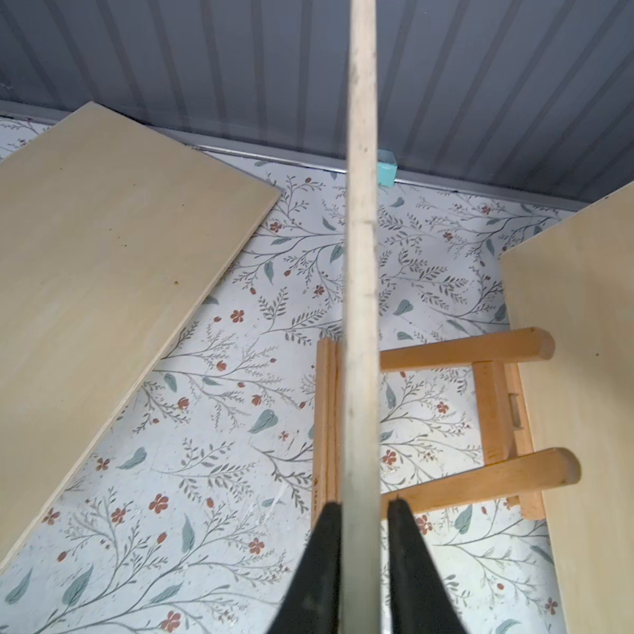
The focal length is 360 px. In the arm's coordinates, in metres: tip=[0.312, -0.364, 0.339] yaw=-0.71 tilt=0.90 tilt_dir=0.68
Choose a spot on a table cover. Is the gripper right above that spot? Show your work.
Table cover: pixel (240, 439)
Where the gripper would land: (363, 517)
Offset right in the image ≈ -0.062 m
Offset up in the image ≈ 0.049 m
Image right, in the arm's axes = (cos(yaw), sin(yaw)) = (cos(-0.71), sin(-0.71)) = (0.758, -0.652)
Image up, in the arm's axes = (-sin(yaw), cos(yaw)) = (0.652, 0.758)
Move = offset right · image right + offset up · image up = -0.062 · (0.758, -0.652) + 0.049 · (0.652, 0.758) = (-0.015, 0.078) m
Goal = tip + move = (0.312, -0.364) + (-0.015, 0.078) = (0.297, -0.286) m
Distance to move = √((-0.015)² + 0.078²) = 0.079 m
Lined up (within 0.02 m)? 0.079 ≥ 0.02, so no
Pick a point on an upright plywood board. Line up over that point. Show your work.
Upright plywood board: pixel (221, 217)
Where the gripper would land: (363, 517)
Offset right in the image ≈ -0.116 m
Offset up in the image ≈ 0.296 m
Image right, in the arm's axes = (cos(yaw), sin(yaw)) = (cos(-0.71), sin(-0.71)) = (0.758, -0.652)
Image up, in the arm's axes = (-sin(yaw), cos(yaw)) = (0.652, 0.758)
Move = offset right · image right + offset up · image up = -0.116 · (0.758, -0.652) + 0.296 · (0.652, 0.758) = (0.105, 0.300) m
Goal = tip + move = (0.312, -0.364) + (0.105, 0.300) = (0.417, -0.064) m
Distance to move = √(0.105² + 0.300²) = 0.318 m
Lined up to begin with (within 0.02 m)? 0.318 ≥ 0.02, so no
